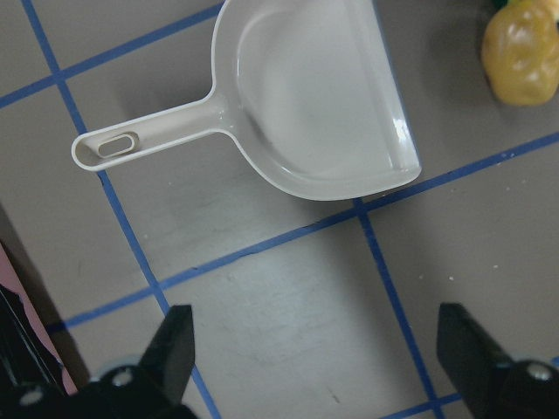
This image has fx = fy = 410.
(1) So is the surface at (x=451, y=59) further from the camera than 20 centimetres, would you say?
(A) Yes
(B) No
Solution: A
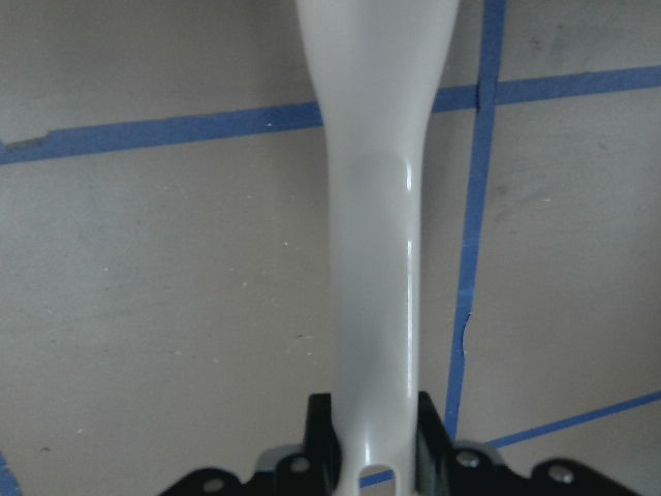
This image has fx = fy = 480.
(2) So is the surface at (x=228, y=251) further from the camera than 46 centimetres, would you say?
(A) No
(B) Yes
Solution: A
